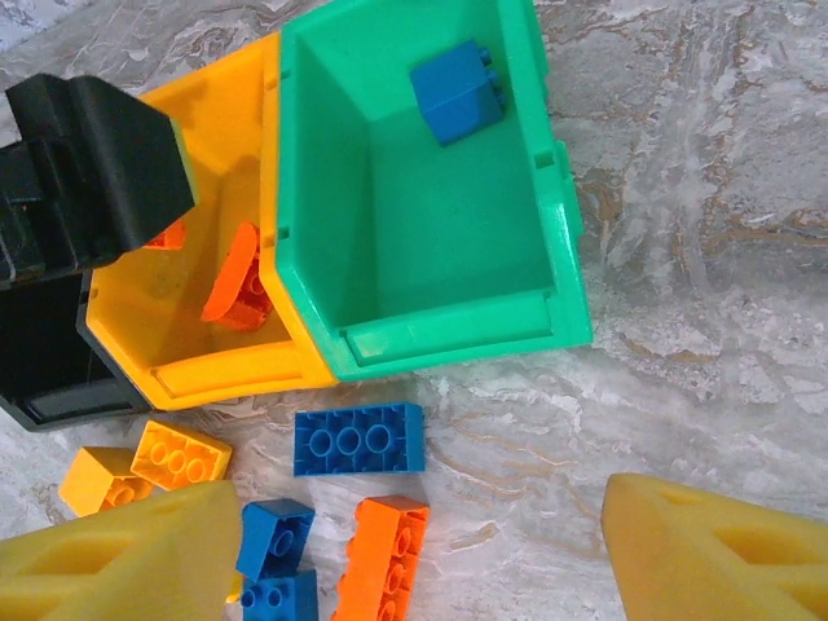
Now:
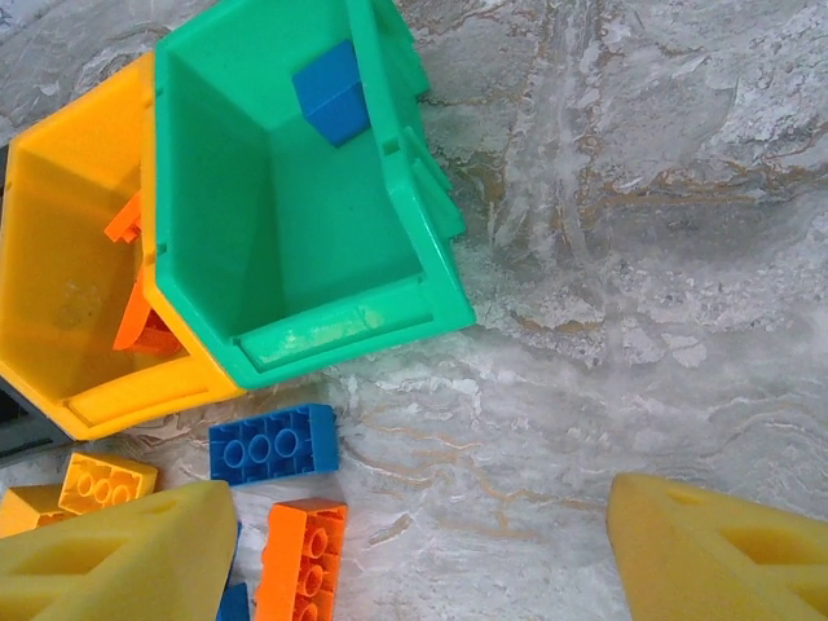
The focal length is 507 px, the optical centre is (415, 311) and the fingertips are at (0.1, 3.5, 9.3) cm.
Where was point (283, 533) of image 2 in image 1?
[374, 529]
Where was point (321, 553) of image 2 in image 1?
[404, 552]
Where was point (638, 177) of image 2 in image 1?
[769, 213]
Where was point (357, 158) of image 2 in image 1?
[466, 160]
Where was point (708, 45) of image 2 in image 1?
out of view
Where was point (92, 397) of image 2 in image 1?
[180, 369]
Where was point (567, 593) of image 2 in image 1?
out of view
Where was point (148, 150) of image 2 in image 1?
[270, 132]
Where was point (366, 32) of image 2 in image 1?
[521, 37]
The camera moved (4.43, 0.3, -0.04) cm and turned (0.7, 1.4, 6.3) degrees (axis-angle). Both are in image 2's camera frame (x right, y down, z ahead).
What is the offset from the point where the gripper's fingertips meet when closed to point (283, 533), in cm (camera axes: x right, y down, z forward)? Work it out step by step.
Same point in image 1: (374, 529)
Lens distortion: small
Corrected for the turn = (374, 529) rotated by (-0.7, -1.4, -6.3) degrees = (386, 541)
Shift in x = 386 − 283 = 103 px
Pixels from centre = 386 − 415 = -29 px
Depth = (focal length × move right − pixels from centre × move ahead) ÷ shift = (507 × 4.43 − (-29) × (-0.04)) ÷ 103 = (2246.01 − 1.16) ÷ 103 = 2244.85 ÷ 103 = 21.8 cm
Right of the camera ≈ -5.7 cm
Down from the camera ≈ 9.7 cm
Offset = (right, down, depth) − fingertips = (-5.7, 9.7, 21.8) − (0.1, 3.5, 9.3) = (-5.8, 6.2, 12.5) cm
Is that point where the fingertips would close? no
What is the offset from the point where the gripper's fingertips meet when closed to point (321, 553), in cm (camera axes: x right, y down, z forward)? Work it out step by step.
Same point in image 1: (404, 552)
Lens distortion: small
Corrected for the turn = (404, 552) rotated by (-0.7, -1.4, -6.3) degrees = (419, 560)
Shift in x = 419 − 321 = 98 px
Pixels from centre = 419 − 415 = 4 px
Depth = (focal length × move right − pixels from centre × move ahead) ÷ shift = (507 × 4.43 − 4 × (-0.04)) ÷ 98 = (2246.01 − (-0.16)) ÷ 98 = 2246.17 ÷ 98 = 22.9 cm
Right of the camera = (x − centre x) × depth ÷ focal length = (321 − 415) × 22.9 ÷ 507 = -4.2 cm
Down from the camera = (y − centre y) × depth ÷ focal length = (553 − 311) × 22.9 ÷ 507 = 10.9 cm
Offset = (right, down, depth) − fingertips = (-4.2, 10.9, 22.9) − (0.1, 3.5, 9.3) = (-4.3, 7.4, 13.6) cm
Is that point where the fingertips would close? no
